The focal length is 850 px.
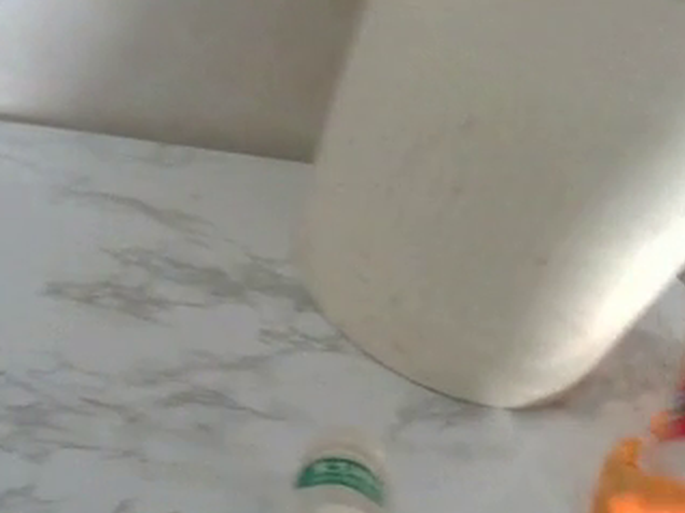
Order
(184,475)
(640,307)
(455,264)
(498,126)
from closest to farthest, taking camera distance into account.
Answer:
(184,475) → (498,126) → (455,264) → (640,307)

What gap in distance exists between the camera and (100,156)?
55.8 centimetres

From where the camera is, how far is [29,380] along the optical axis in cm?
38.2

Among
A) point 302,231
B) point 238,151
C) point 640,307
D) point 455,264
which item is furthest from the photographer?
point 238,151

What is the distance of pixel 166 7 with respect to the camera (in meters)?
0.559

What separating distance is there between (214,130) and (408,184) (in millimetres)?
231

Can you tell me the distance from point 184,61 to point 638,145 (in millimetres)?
322

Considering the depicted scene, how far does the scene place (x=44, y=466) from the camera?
13.64 inches

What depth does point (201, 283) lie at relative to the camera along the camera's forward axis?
1.606 feet

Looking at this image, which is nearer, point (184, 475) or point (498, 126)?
point (184, 475)

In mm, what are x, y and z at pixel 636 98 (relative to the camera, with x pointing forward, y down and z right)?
(376, -68, 128)

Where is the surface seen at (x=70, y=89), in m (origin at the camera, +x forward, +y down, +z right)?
(0.568, -0.109, -0.179)

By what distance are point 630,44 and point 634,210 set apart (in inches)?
3.23

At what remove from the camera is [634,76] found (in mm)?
372

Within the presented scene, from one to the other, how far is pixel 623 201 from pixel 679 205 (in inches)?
1.21

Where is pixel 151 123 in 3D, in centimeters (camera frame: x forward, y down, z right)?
(60.6, -9.2, -13.4)

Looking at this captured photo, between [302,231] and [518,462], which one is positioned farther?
[302,231]

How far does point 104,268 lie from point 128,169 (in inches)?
4.40

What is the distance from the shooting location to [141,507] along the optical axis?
34.8cm

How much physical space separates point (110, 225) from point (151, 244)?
2.7 centimetres

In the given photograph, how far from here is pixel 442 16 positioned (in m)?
0.406

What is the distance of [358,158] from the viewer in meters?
0.473

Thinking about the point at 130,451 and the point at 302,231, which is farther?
the point at 302,231
